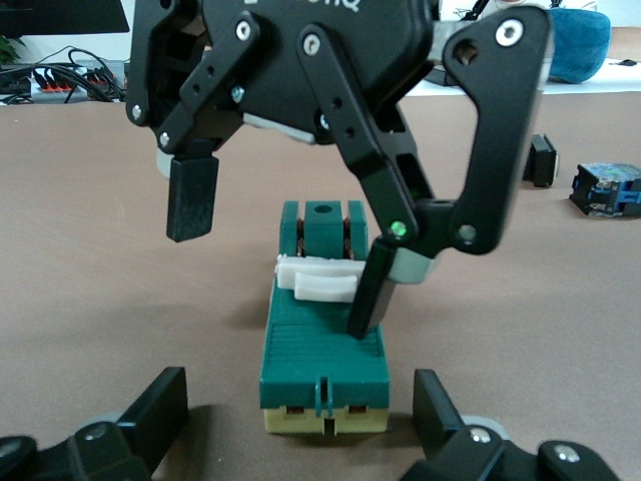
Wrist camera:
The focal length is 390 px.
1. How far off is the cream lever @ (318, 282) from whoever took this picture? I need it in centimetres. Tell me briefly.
The cream lever @ (318, 282) lies at roughly 14.5 centimetres from the camera.
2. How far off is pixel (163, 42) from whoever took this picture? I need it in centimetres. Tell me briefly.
Pixel (163, 42) lies at roughly 14.8 centimetres from the camera.
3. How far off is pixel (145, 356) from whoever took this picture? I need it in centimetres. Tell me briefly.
Pixel (145, 356) lies at roughly 17.2 centimetres from the camera.
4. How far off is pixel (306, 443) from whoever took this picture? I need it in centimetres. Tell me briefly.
Pixel (306, 443) lies at roughly 13.6 centimetres from the camera.
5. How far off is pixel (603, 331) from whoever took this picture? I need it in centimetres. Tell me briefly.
Pixel (603, 331) lies at roughly 18.4 centimetres from the camera.
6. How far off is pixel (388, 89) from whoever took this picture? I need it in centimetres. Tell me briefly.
Pixel (388, 89) lies at roughly 10.9 centimetres from the camera.
